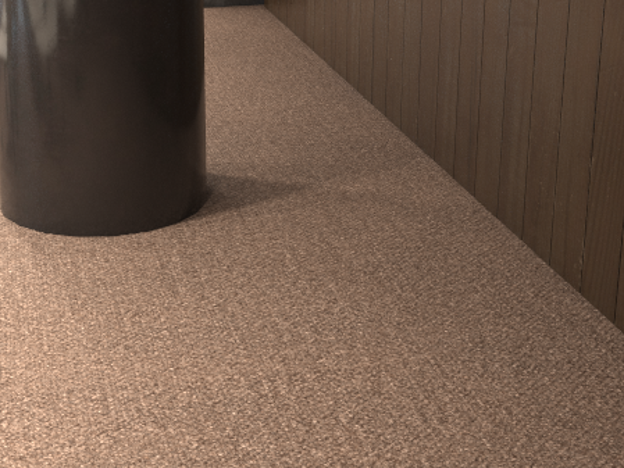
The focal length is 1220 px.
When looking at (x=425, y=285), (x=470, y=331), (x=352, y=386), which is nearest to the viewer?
(x=352, y=386)

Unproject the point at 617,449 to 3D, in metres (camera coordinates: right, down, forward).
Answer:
(0.72, 0.51, 3.09)

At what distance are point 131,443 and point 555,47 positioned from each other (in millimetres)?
1844

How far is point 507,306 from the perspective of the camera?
3807 mm

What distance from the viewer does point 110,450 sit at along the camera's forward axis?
299cm

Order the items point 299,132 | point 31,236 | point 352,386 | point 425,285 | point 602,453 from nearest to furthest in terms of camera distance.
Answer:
1. point 602,453
2. point 352,386
3. point 425,285
4. point 31,236
5. point 299,132

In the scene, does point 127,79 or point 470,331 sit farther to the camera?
point 127,79

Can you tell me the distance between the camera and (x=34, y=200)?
4.23m

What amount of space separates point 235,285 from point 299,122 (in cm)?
177

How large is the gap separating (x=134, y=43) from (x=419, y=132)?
1.58 m

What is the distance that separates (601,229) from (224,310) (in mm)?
1134

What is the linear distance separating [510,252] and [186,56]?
50.4 inches

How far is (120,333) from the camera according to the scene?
3.56 metres

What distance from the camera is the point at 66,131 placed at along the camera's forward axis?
13.4 feet

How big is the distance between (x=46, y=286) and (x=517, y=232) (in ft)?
5.32

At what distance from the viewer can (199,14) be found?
426 centimetres

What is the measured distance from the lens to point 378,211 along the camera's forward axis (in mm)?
4516

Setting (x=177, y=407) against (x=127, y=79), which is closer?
(x=177, y=407)

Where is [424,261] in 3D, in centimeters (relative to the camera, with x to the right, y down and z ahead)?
(36, 9, 410)

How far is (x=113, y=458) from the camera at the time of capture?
2957 mm

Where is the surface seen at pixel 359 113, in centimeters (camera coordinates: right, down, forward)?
(22, -56, 568)

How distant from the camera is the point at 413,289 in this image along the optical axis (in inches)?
154

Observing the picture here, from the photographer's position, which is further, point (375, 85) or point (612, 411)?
point (375, 85)
